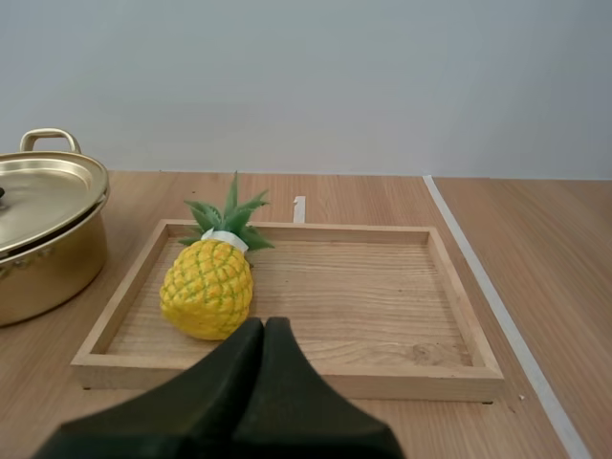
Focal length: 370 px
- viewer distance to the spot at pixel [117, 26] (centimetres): 38.9
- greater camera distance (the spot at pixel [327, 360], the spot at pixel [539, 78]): spot at pixel [539, 78]
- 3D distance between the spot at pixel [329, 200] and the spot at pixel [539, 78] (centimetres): 27.5
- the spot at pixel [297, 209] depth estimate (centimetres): 41.3
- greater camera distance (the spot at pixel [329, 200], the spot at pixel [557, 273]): spot at pixel [329, 200]
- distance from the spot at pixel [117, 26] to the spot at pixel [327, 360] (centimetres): 39.9
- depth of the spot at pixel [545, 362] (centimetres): 25.5
